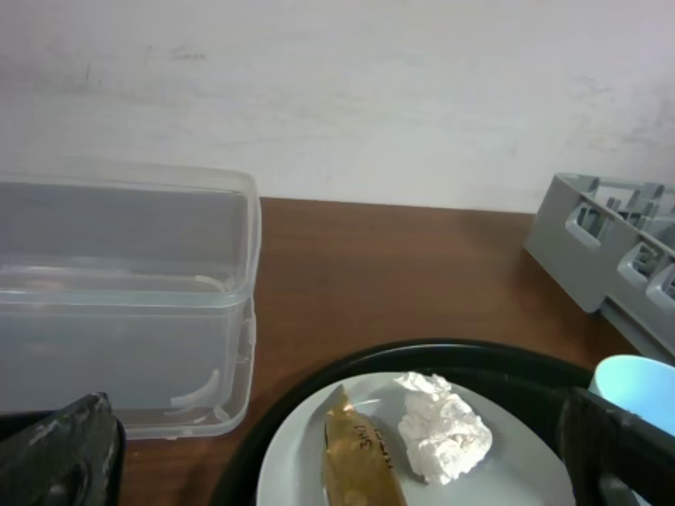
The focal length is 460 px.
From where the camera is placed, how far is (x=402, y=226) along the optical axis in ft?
1.987

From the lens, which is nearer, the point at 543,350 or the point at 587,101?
the point at 543,350

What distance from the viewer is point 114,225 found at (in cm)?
40.8

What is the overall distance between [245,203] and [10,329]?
0.612 feet

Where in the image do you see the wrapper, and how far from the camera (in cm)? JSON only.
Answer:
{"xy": [355, 457], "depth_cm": 25.5}

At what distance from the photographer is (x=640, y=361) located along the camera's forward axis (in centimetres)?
27.5

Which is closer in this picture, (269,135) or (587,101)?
(269,135)

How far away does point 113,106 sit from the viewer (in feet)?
1.754

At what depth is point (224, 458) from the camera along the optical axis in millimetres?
275

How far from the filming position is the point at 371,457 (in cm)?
25.2

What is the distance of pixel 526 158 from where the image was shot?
2.209ft

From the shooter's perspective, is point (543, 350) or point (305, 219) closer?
point (543, 350)

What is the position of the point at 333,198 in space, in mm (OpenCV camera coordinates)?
(-5, -77, 647)

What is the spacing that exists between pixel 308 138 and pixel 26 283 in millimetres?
356

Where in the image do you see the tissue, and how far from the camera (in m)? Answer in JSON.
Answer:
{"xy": [443, 425], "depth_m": 0.268}

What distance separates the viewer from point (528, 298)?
1.622 ft

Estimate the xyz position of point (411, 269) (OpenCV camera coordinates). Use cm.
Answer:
(8.3, 1.8, 51.2)

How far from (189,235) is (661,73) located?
0.689m

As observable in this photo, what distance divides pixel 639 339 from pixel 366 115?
0.399 m
